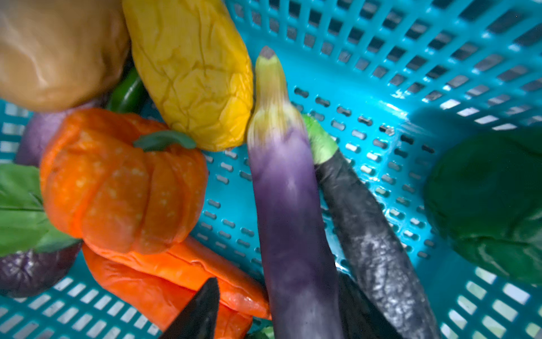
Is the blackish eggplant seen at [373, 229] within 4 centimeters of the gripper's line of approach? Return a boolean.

False

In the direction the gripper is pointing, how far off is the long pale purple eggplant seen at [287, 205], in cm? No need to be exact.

1 centimeter

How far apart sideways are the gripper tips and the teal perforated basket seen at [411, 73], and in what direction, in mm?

Right 65 millimeters

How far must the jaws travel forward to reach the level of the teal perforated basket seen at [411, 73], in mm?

39 millimeters

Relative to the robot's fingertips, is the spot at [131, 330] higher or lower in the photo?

Lower

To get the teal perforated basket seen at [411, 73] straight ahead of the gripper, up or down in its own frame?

Up

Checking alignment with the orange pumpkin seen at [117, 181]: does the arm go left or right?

Left

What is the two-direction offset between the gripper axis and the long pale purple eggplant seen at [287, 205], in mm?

Right 7 millimeters, up 38 millimeters

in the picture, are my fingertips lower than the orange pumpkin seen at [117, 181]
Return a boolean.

True

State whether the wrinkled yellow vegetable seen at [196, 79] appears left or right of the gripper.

Left

